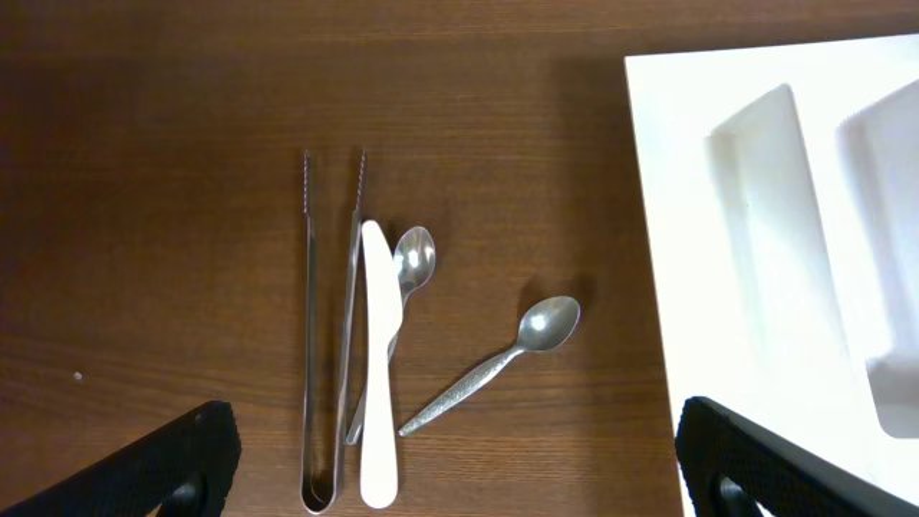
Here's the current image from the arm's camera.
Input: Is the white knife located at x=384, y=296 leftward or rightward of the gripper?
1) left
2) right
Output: 1)
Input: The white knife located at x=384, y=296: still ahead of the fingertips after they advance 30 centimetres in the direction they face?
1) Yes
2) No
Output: 2)
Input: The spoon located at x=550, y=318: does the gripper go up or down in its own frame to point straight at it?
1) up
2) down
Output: 2)
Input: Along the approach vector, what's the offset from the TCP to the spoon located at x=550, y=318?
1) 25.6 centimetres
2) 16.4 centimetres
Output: 2)
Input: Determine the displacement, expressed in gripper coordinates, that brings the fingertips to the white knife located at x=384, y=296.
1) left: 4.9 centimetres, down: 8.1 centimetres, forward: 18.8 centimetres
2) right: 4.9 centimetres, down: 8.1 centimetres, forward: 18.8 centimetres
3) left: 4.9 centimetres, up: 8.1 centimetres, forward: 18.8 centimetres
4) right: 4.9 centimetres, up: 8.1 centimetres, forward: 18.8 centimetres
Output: 1)
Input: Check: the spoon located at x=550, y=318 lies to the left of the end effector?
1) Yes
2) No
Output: 2)
